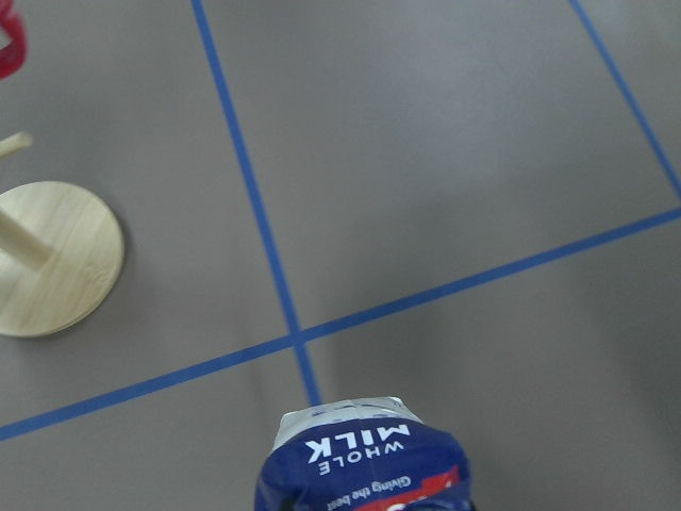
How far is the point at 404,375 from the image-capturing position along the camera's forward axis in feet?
1.390

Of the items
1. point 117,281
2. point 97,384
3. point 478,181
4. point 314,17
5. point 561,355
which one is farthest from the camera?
point 314,17

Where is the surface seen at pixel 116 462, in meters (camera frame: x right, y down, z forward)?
(-0.170, 0.155, 0.374)

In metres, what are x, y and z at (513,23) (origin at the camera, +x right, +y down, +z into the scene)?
(0.197, -0.268, 0.565)

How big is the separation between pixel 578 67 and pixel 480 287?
296mm

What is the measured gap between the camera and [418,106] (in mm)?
512

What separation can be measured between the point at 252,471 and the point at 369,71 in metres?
0.397

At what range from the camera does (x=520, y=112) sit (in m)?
0.527

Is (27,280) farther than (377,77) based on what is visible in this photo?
No

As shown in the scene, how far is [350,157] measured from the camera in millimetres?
483

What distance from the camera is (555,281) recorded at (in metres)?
0.470

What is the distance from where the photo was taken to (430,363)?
429 mm

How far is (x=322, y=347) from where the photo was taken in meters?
0.421

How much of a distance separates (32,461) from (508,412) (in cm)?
37.8

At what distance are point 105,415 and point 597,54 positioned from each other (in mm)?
623

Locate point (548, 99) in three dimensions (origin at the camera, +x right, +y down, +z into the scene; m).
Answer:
(0.225, -0.173, 0.537)

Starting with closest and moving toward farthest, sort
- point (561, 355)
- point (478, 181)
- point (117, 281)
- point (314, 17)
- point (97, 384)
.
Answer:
point (97, 384) < point (117, 281) < point (561, 355) < point (478, 181) < point (314, 17)

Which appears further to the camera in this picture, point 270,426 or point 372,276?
point 372,276

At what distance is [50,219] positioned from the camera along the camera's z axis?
418 mm

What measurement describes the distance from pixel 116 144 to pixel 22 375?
213 mm

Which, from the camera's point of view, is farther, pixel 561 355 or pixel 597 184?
pixel 597 184

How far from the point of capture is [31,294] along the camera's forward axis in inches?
15.60

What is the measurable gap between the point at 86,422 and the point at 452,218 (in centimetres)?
35.8
